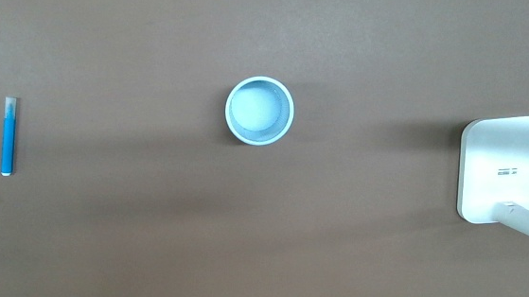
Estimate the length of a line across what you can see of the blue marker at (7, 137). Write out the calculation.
Actual size: about 12.9 cm
Edges: (6, 175), (10, 98)
Apparent size = sqrt((10 - 6)^2 + (175 - 98)^2) = 77 px
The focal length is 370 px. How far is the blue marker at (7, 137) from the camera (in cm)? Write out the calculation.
Distance from the camera = focal length * actual size / apparent size = 370 * 12.9 / 77 = 62.0 cm
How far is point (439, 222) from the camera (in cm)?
60.8
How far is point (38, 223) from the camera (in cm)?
64.3
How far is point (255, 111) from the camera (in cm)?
57.1
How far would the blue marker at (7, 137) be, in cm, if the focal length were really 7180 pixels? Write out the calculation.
Distance from the camera = focal length * actual size / apparent size = 7180 * 12.9 / 77 = 1202.9 cm
